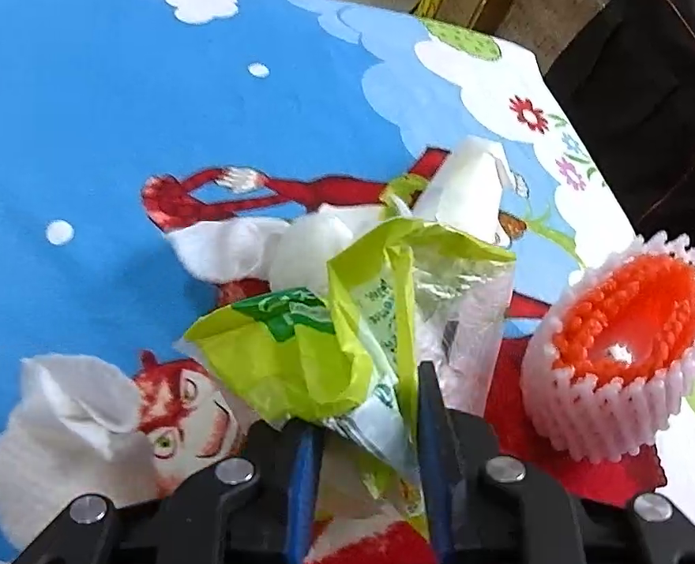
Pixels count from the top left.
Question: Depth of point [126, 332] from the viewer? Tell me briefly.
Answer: Its depth is about 6.7 inches.

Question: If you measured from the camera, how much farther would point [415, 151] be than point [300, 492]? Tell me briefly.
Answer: 7.7 inches more distance.

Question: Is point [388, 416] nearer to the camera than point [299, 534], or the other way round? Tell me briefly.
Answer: Should be point [299, 534].

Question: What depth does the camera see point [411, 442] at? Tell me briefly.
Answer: 4.0 inches.

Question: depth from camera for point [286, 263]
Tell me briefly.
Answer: Close to 6.6 inches.

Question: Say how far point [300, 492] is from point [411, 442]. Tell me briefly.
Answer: Around 1.3 inches, point to point.

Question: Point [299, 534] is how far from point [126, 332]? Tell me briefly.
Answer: It's about 5.0 inches.

